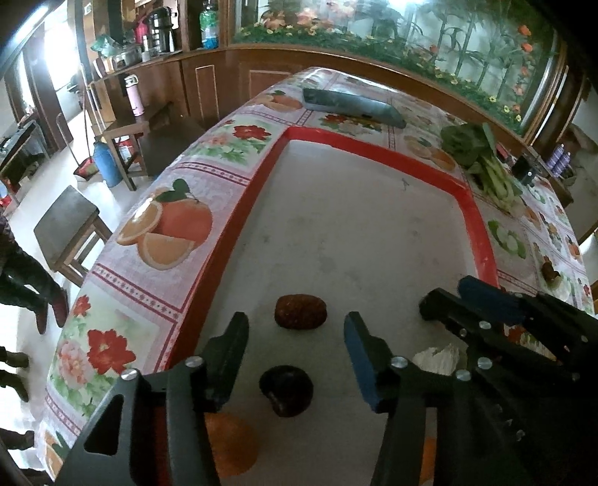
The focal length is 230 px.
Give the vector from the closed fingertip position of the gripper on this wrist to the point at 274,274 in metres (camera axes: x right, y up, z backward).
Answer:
(-0.013, 0.024, -0.016)

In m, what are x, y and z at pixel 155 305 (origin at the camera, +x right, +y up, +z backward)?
(-0.089, -0.031, -0.125)

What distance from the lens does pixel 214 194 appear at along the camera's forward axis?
173 mm

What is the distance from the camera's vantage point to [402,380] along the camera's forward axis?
64mm

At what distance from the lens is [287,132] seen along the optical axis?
0.192 metres

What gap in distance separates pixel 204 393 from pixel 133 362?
0.276 ft

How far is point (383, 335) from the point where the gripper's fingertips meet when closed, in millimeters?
58

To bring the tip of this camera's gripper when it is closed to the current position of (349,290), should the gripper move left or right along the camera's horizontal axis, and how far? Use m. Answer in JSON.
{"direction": "right", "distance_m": 0.035}

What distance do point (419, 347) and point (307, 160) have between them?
18.8 cm

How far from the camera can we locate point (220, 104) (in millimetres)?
1062

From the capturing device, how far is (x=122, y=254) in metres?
0.135

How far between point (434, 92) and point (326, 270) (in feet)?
3.920

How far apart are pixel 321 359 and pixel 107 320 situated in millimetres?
143

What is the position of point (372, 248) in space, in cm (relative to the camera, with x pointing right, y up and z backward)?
(5.7, 0.7, -16.4)

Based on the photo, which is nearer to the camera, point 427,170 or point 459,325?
point 459,325

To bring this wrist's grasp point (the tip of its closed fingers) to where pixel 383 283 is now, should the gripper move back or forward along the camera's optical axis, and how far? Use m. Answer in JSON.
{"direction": "forward", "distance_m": 0.020}

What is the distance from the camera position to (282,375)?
0.324ft

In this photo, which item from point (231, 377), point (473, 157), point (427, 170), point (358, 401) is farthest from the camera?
point (473, 157)

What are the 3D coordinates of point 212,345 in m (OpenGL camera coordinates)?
(-0.034, -0.036, -0.084)

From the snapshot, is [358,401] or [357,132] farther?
[357,132]

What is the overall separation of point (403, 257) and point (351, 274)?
0.047m

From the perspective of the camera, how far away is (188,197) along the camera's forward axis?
167 mm

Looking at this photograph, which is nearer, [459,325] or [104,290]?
[459,325]

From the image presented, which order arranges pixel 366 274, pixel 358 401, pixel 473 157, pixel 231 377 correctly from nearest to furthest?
pixel 231 377
pixel 358 401
pixel 366 274
pixel 473 157

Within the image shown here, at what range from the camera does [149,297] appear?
0.126m

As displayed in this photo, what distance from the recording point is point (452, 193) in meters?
0.195

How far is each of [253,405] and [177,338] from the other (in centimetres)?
5.4
